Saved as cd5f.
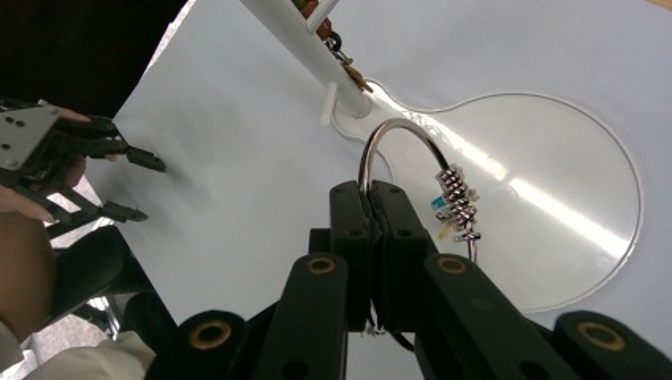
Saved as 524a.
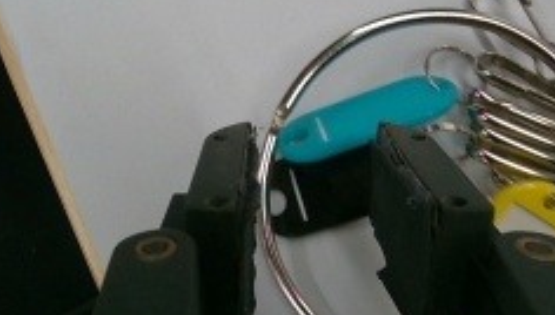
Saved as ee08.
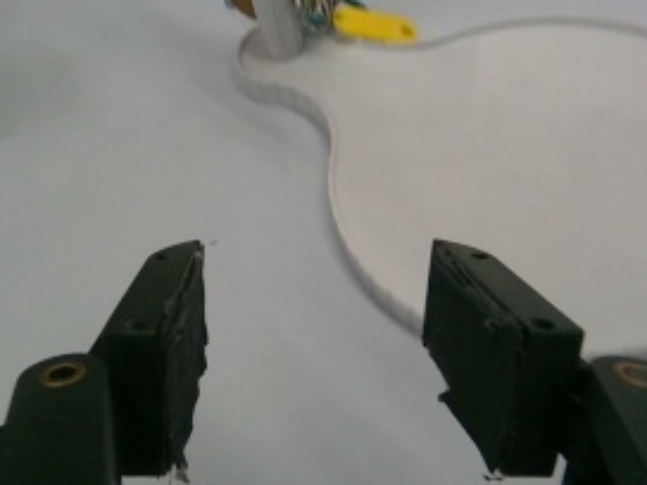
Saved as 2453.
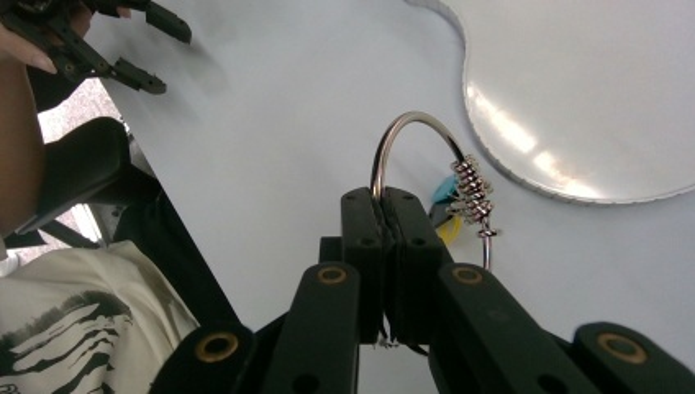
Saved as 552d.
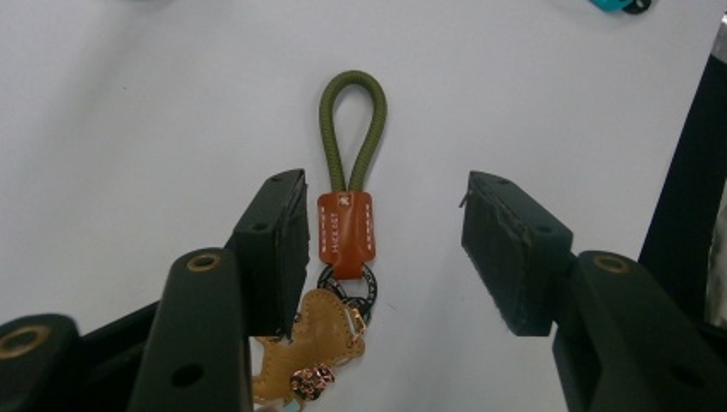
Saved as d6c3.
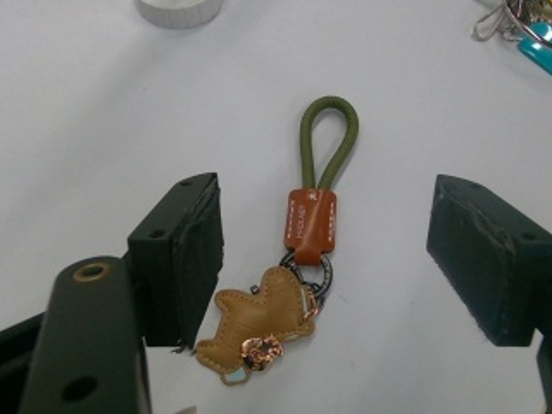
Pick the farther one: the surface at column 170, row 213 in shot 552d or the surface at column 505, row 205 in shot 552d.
The surface at column 170, row 213 in shot 552d
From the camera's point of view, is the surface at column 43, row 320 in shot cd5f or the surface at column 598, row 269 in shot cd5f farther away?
The surface at column 43, row 320 in shot cd5f
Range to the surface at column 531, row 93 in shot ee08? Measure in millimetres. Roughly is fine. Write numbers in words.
Two hundred forty millimetres
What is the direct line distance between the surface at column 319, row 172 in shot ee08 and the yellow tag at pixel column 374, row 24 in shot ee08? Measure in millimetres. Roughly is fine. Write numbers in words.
Eighty-nine millimetres
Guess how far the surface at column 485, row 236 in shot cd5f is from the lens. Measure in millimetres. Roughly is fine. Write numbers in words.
Two hundred sixty-three millimetres
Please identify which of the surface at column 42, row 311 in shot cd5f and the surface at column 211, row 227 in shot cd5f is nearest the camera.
The surface at column 211, row 227 in shot cd5f
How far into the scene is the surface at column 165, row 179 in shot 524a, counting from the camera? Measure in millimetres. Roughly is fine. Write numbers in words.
One hundred forty-eight millimetres
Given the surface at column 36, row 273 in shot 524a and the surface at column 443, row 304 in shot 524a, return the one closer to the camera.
The surface at column 443, row 304 in shot 524a
